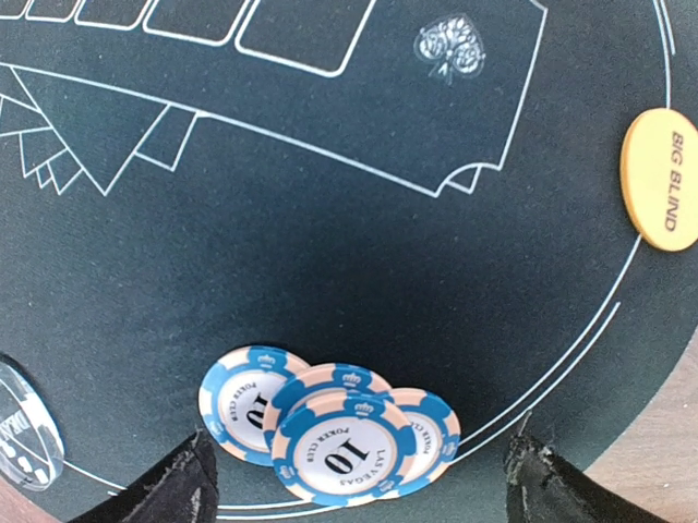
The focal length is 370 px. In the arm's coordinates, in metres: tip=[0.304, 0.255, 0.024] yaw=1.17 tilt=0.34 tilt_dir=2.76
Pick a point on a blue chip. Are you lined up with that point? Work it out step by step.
Blue chip: pixel (325, 378)
Going straight down, the gripper lands at: (360, 456)
Error right in the image ~ -0.009 m
Error up in the image ~ 0.023 m
Image right, in the arm's axes = (cos(yaw), sin(yaw)) = (cos(1.17), sin(1.17)) = (0.390, 0.921)
Image up, in the arm's axes = (-sin(yaw), cos(yaw)) = (-0.921, 0.390)
Move = error right * image right + error up * image up = -0.009 * (0.390, 0.921) + 0.023 * (-0.921, 0.390) = (-0.025, 0.001) m
Goal = tip + move = (0.304, 0.255) + (-0.025, 0.001) = (0.279, 0.256) m
Distance to move = sqrt((-0.025)**2 + 0.001**2) = 0.025 m
Lined up (within 0.02 m)? 0.025 >= 0.02, so no
